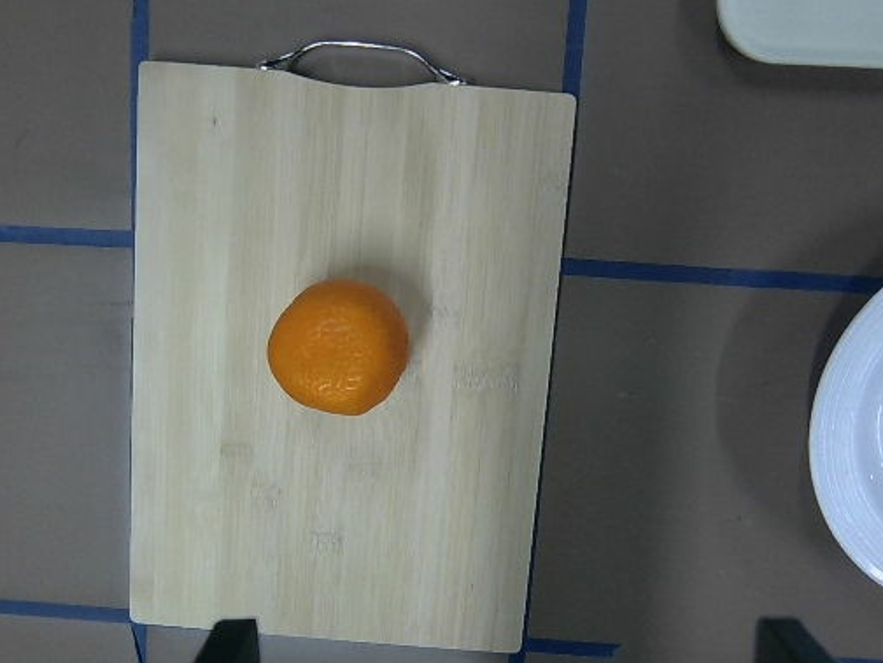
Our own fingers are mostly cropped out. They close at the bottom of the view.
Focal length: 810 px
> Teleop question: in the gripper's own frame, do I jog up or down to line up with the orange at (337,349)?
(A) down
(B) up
(B) up
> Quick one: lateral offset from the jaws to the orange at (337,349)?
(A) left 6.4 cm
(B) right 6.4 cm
(A) left 6.4 cm
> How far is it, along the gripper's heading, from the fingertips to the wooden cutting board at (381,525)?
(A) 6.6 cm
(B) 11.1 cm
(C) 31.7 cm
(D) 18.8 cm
(C) 31.7 cm
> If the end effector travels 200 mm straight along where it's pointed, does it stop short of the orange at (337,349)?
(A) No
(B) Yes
(B) Yes
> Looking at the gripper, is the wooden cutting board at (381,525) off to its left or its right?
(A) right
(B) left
(B) left
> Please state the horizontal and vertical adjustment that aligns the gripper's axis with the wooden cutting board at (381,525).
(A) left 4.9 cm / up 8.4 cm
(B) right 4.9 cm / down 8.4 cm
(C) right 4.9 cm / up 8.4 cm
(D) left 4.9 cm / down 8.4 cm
(D) left 4.9 cm / down 8.4 cm
